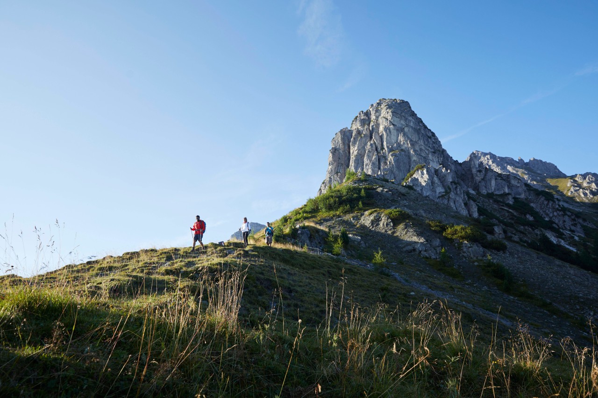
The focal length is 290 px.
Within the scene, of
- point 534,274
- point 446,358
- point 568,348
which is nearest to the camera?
point 446,358

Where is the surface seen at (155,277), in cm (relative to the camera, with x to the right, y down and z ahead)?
(-536, 293, 1065)

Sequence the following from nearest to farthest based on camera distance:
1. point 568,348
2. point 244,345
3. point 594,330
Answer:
point 244,345, point 568,348, point 594,330

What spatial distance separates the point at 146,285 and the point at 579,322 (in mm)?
26237

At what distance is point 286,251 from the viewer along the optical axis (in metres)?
20.7

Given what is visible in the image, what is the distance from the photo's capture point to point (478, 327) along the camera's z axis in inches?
495

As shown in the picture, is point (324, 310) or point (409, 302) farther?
point (409, 302)

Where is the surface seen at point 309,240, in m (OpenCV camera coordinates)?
(1.12, 4.64, 31.80)

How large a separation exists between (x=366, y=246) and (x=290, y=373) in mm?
30485

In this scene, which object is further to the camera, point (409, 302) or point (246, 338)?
point (409, 302)

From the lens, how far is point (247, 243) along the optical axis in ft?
74.4

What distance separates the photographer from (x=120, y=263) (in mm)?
14258

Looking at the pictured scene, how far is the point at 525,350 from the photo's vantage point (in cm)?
597

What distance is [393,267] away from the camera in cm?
2600

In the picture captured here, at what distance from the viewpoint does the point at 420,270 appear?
27141mm

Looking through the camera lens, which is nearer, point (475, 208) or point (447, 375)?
point (447, 375)

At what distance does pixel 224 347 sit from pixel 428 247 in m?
32.2

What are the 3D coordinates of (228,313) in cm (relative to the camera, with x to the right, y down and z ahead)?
(-128, 209, 519)

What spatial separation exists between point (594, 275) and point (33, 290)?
4444cm

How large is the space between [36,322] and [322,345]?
412 cm

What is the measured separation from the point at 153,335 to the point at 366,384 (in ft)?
9.87

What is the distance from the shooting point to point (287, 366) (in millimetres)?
4219

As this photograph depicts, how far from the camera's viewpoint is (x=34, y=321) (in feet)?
12.0
